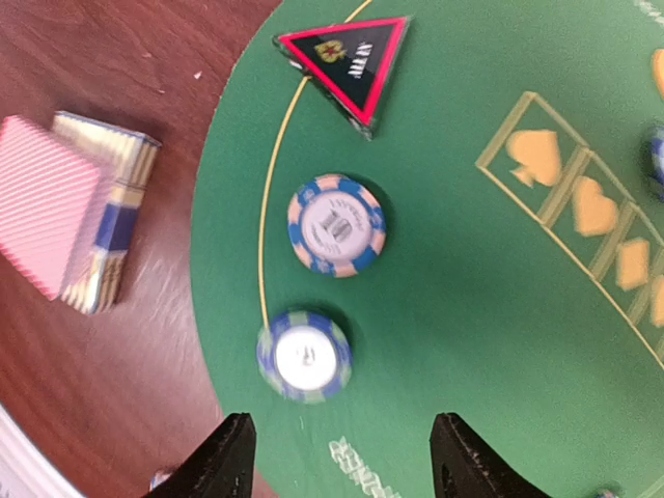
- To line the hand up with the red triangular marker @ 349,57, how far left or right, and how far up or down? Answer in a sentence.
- To line the gripper up with the red triangular marker @ 349,57, it should move 0.1 inches right and 4.2 inches up.
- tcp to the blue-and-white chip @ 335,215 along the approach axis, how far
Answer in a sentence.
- Looking down the gripper's axis, the fingertips are behind the blue-and-white chip @ 335,215 by 3.0 inches.
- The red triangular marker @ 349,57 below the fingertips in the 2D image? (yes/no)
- No.
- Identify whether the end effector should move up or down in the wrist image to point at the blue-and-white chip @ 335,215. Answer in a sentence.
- In the gripper's camera frame, the direction toward the blue-and-white chip @ 335,215 is up.
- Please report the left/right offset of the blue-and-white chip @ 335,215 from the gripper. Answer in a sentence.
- The left-right offset of the blue-and-white chip @ 335,215 with respect to the end effector is 0.1 inches left.
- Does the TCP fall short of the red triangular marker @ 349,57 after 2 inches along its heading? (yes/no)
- Yes
